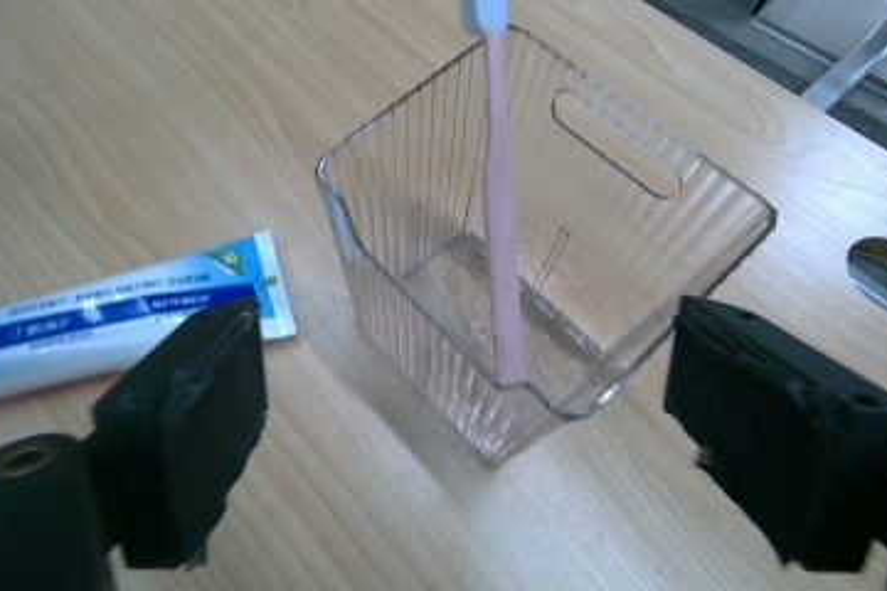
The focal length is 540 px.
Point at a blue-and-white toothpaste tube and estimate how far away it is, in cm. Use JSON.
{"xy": [77, 333], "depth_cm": 22.1}
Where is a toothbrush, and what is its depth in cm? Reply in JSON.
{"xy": [498, 220], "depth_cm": 19.2}
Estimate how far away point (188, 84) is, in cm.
32.8
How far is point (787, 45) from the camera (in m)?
1.28
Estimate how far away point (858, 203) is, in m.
0.31
